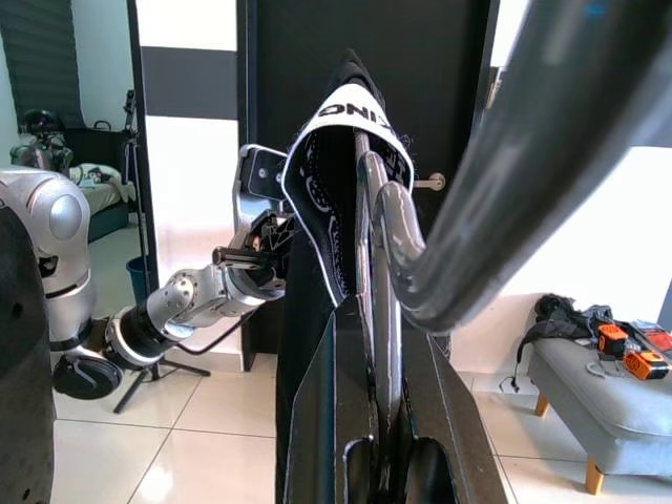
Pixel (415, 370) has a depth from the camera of 73 mm.
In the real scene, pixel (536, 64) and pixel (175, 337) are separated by 437 mm, point to point.
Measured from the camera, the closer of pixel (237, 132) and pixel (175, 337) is pixel (175, 337).
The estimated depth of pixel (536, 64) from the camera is 53 mm.
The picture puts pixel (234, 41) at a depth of 1298 mm.
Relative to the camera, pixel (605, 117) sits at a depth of 52 mm.
